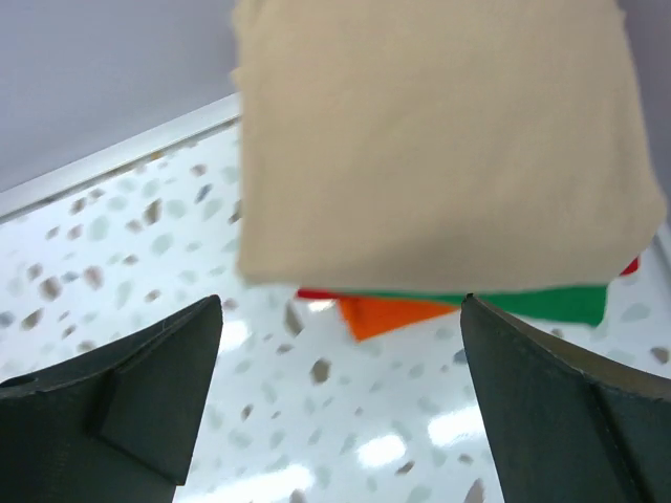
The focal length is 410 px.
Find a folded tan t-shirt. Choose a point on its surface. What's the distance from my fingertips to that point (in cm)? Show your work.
Where the fingertips would meet: at (340, 307), depth ≈ 14.9 cm
Folded tan t-shirt: at (435, 147), depth ≈ 24.0 cm
Forward = object depth − fingertip depth = 24.0 − 14.9 = 9.1 cm
Right of the fingertips ≈ 5.5 cm
Down from the fingertips ≈ -8.2 cm
Straight-line distance = √(forward² + right² + down²) = √(9.1² + 5.5² + (-8.2)²) = 13.4 cm
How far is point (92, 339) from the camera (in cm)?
33.9
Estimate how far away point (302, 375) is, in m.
0.320
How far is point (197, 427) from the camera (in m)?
0.125
